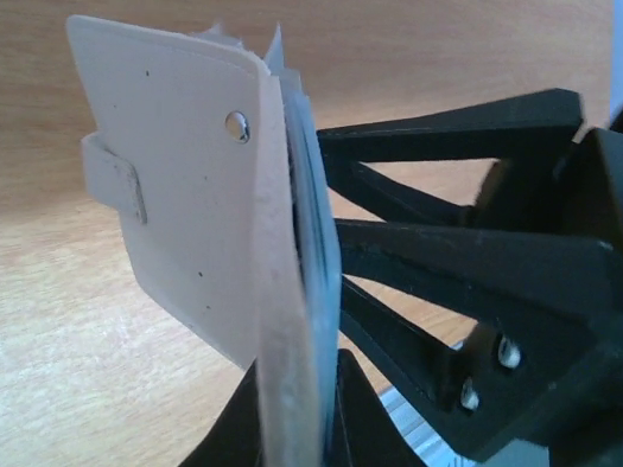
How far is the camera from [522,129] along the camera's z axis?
124mm

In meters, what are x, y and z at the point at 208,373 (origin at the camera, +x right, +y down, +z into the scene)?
(-0.056, 0.076, 0.255)

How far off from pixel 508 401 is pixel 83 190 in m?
0.182

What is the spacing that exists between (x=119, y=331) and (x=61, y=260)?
0.044 metres

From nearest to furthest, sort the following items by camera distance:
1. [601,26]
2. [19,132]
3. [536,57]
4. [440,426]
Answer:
[440,426]
[19,132]
[536,57]
[601,26]

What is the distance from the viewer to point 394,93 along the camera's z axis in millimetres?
329

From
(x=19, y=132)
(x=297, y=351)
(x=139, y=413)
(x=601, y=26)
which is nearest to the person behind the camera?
(x=297, y=351)

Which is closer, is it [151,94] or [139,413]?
[151,94]

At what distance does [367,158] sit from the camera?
0.471ft

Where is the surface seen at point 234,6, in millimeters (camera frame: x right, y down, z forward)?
(-41, -120, 237)

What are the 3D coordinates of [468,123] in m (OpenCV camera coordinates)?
(0.044, -0.031, 0.130)

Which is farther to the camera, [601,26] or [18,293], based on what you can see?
[601,26]

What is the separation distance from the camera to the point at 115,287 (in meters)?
0.216

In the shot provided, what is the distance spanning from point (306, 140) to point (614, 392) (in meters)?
0.074

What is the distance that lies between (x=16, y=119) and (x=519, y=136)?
0.604ft

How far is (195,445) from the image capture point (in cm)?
25.5

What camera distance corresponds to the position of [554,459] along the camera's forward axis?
0.360ft

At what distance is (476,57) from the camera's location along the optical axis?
1.291ft

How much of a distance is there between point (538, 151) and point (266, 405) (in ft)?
0.335

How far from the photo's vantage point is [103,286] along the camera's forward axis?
212 millimetres

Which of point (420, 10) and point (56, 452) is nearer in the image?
point (56, 452)

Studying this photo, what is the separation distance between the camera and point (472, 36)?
0.387 metres

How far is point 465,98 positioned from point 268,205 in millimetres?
356
